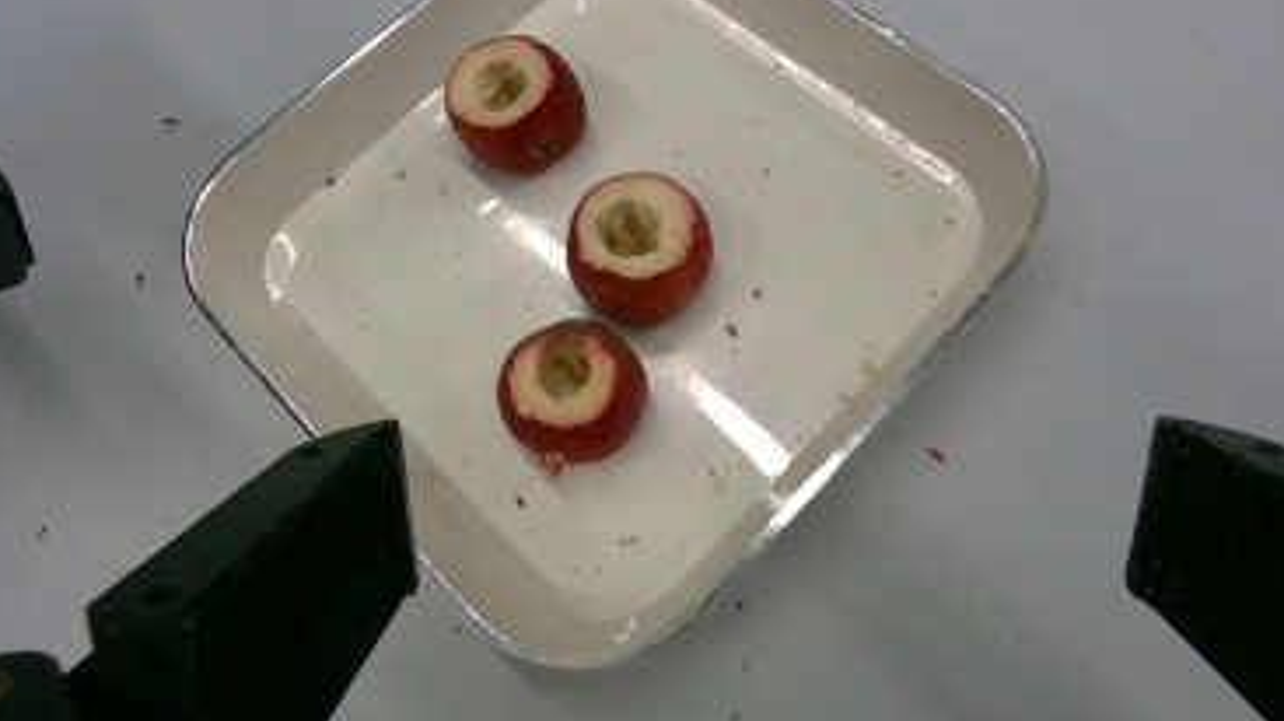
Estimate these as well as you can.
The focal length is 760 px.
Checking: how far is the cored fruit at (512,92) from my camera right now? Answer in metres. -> 0.182 m.
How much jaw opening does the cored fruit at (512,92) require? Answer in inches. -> 1.1 in.
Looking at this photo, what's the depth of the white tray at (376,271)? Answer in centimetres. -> 18.1 cm.
